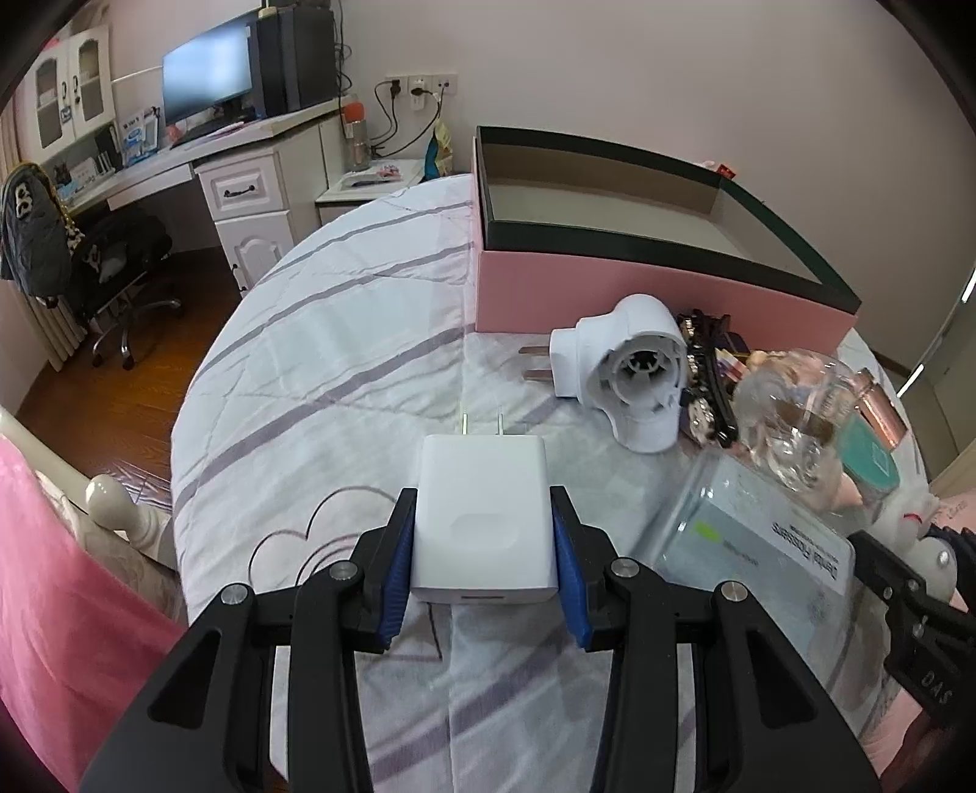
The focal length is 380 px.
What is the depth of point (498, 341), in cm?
17.9
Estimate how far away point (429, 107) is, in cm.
99.7
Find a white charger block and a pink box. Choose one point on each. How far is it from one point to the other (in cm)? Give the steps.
White charger block: pixel (482, 529), depth: about 9.7 cm
Pink box: pixel (656, 227), depth: about 28.4 cm
Offset across the image: about 24.7 cm
Depth offset = 28.4 - 9.7 = 18.7 cm
Distance = sqrt(offset across the image^2 + depth offset^2) = sqrt(24.7^2 + 18.7^2) = 31.0 cm
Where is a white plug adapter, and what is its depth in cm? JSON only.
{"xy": [625, 340], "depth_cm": 12.3}
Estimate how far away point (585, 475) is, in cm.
13.5
